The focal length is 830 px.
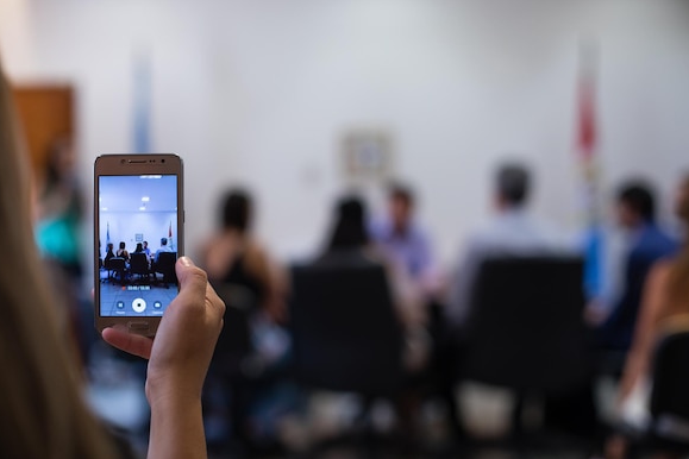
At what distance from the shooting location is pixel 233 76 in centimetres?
720

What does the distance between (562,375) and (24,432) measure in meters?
3.11

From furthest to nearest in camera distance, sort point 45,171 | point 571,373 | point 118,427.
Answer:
point 45,171, point 571,373, point 118,427

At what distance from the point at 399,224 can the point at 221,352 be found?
98.0 inches

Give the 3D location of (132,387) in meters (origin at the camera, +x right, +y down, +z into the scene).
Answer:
(-1.48, 1.10, 5.79)

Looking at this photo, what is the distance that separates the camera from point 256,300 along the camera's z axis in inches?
154

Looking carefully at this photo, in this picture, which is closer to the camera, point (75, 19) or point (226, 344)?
point (226, 344)

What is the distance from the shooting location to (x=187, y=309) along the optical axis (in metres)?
0.77

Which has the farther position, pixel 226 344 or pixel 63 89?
pixel 63 89

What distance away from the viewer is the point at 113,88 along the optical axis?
7.21m

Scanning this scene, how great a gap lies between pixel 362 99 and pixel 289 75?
26.1 inches

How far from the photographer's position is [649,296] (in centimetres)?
285

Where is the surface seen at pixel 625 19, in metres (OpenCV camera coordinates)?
(2.42, -1.81, 7.13)

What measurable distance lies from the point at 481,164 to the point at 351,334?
3.95 meters

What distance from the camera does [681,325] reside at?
2.48 meters

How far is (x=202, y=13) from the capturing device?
719 centimetres

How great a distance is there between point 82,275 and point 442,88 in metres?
3.40

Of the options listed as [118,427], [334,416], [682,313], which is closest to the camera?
[118,427]

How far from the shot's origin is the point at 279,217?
7.15 metres

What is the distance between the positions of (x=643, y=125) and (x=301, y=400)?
4169 mm

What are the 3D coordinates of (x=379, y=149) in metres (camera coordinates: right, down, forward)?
(0.30, -0.69, 7.15)

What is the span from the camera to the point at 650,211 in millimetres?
4257

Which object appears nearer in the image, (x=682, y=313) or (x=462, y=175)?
(x=682, y=313)
